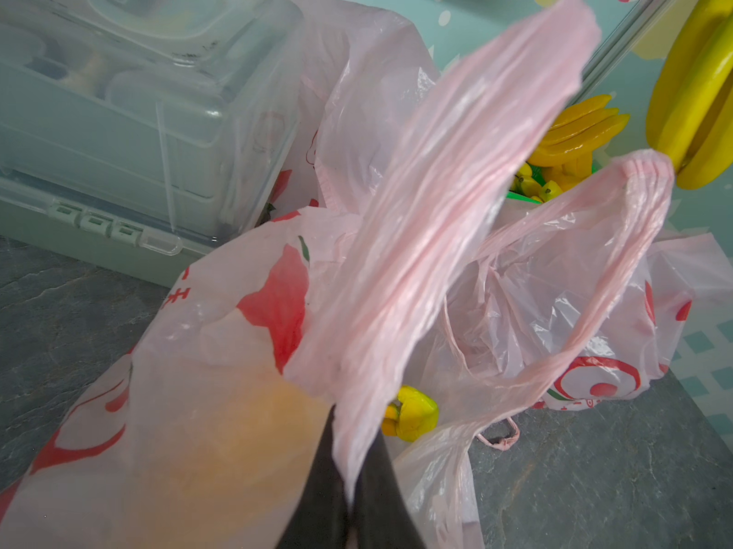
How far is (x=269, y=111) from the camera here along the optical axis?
25.2cm

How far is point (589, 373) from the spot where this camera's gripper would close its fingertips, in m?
0.290

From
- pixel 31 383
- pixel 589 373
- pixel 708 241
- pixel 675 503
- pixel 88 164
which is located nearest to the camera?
pixel 88 164

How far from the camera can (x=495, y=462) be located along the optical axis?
35.0 cm

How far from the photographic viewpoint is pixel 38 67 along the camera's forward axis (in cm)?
14.7

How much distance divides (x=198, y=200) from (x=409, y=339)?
7.42 inches

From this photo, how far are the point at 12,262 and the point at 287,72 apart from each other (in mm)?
306

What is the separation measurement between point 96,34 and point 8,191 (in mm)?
125

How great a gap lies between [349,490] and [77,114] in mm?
225

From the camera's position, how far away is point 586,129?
2.026ft

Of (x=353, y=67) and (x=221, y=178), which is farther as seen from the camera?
(x=353, y=67)

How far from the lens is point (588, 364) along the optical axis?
0.960 ft

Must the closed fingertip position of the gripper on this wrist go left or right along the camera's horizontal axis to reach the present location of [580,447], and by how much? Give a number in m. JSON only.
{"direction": "right", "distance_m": 0.273}

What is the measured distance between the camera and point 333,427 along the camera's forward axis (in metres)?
0.075

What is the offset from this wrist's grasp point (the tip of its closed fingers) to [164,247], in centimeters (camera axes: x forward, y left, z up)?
(11.8, 14.2, 6.7)

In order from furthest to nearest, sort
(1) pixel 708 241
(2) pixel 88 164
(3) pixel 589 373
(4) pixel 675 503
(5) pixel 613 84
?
(5) pixel 613 84, (4) pixel 675 503, (1) pixel 708 241, (3) pixel 589 373, (2) pixel 88 164

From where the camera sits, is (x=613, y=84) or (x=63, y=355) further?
(x=613, y=84)

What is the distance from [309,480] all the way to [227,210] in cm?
20.1

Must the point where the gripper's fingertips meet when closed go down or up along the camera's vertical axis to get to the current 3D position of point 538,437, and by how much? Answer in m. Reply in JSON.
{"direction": "down", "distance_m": 0.136}

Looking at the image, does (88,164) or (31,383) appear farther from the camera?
(31,383)

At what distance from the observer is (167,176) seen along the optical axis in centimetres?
18.5

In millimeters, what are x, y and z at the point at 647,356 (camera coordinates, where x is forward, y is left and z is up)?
(286, -246, -67)

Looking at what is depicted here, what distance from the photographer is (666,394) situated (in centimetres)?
53.0

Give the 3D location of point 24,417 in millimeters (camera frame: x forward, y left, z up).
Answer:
(223, 261, -102)

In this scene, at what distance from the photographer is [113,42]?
6.10 inches

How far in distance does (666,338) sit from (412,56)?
1.248 ft

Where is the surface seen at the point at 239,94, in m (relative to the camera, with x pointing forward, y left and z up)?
(0.187, 0.080, 0.107)
